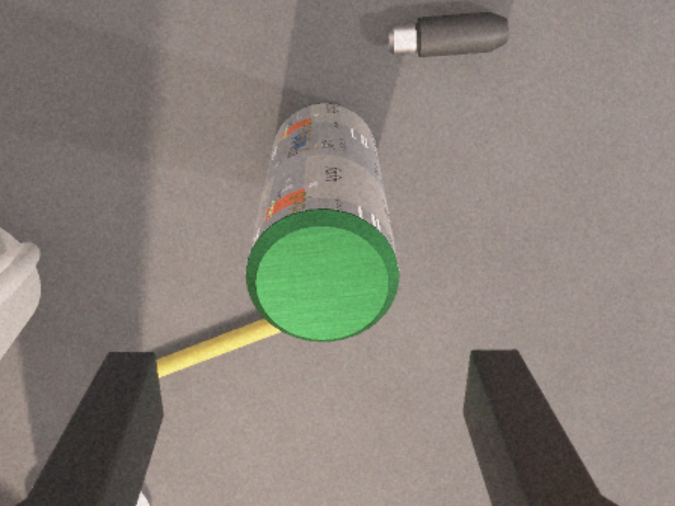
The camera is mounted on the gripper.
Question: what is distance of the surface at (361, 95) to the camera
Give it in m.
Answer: 0.324 m

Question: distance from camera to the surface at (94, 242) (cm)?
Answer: 36.2 cm

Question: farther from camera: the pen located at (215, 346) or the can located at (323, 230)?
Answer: the pen

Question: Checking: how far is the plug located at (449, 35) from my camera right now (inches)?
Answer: 11.6 in

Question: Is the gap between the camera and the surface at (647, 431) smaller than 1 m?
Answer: yes

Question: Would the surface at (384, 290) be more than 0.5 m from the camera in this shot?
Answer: no

